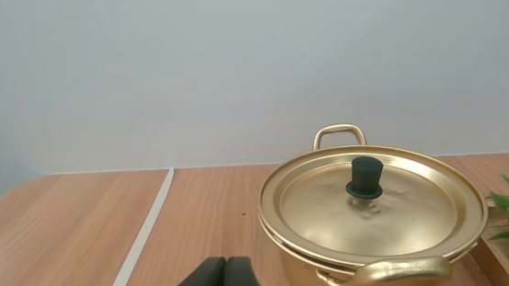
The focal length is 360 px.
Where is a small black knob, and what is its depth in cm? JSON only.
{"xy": [367, 168], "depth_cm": 26.6}
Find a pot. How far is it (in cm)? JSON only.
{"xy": [369, 223], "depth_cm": 25.3}
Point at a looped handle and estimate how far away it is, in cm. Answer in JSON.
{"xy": [341, 127], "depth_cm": 36.1}
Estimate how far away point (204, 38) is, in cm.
40.6
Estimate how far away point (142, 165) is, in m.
0.498
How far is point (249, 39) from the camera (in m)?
0.407
